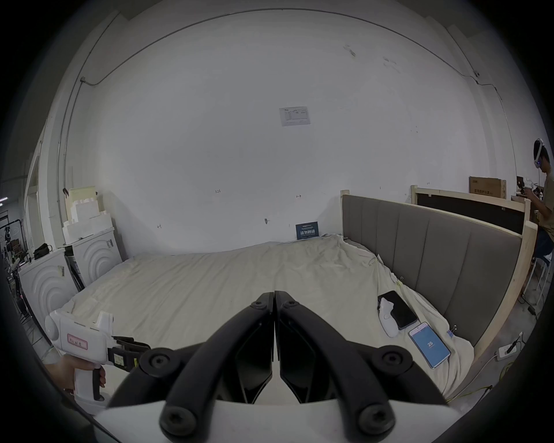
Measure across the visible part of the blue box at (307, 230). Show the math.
Physical span: about 18.1 cm
Edges: (296, 232), (318, 229)
Span in the image = sqrt((318 - 296)^2 + (232 - 229)^2) = 22 px
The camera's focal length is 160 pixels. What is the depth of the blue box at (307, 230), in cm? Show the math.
Distance = focal length * physical span / span in the image = 160 * 18.1 / 22 = 131.6 cm
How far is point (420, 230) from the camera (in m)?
0.41
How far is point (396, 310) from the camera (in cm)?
38.3
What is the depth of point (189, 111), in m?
1.05
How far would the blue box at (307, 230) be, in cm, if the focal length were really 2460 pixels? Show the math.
Distance = focal length * physical span / span in the image = 2460 * 18.1 / 22 = 2023.9 cm
